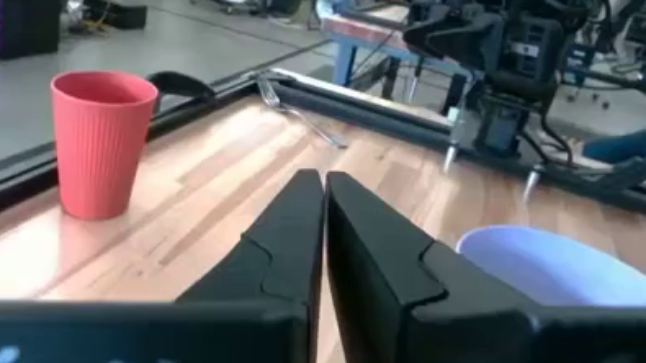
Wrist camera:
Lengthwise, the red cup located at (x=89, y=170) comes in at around 4.9 in.
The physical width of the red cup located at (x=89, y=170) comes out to 2.6 in.
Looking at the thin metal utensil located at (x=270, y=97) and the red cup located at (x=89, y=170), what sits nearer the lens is the red cup.
